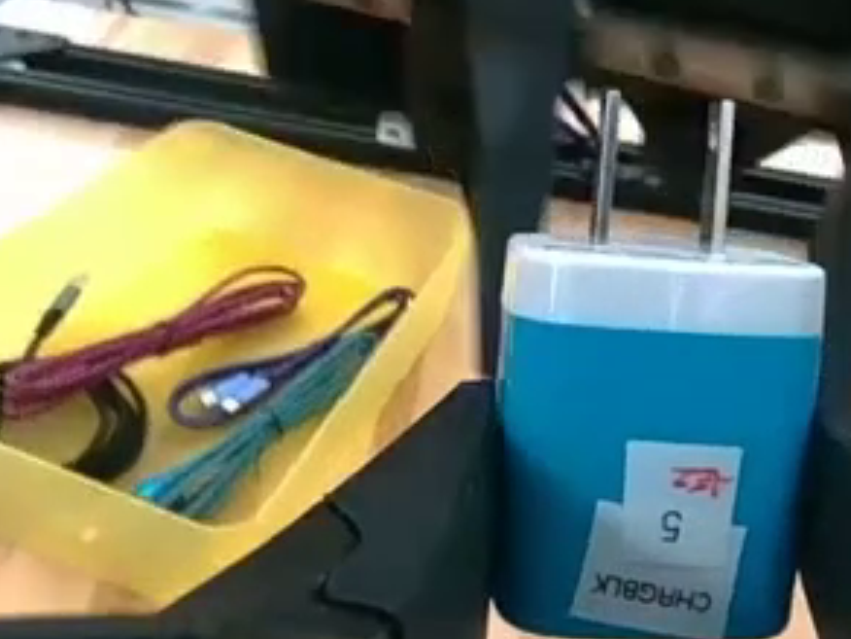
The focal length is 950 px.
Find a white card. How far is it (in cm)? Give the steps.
Position in the image: (657, 599)
Endpoints: (587, 559), (732, 588)
Apparent span = sqrt((732 - 587)^2 + (588 - 559)^2) = 148 px
True span ≈ 1.4 cm
Distance from the camera = focal length * true span / apparent span = 950 * 1.4 / 148 = 9.0 cm
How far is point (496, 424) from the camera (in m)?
0.094
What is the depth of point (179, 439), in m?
0.431
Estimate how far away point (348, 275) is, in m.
0.560
